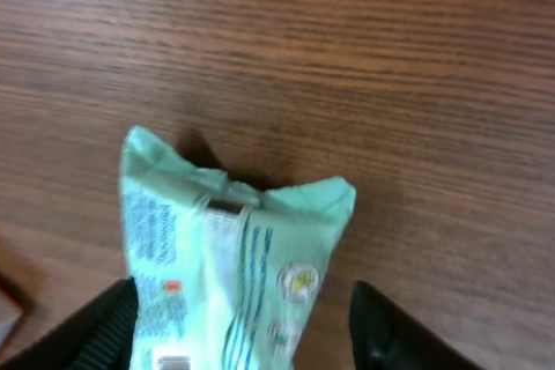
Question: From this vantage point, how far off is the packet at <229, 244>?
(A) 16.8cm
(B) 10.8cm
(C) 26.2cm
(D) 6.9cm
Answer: (B) 10.8cm

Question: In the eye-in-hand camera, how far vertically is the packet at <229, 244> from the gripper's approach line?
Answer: up 0.4cm

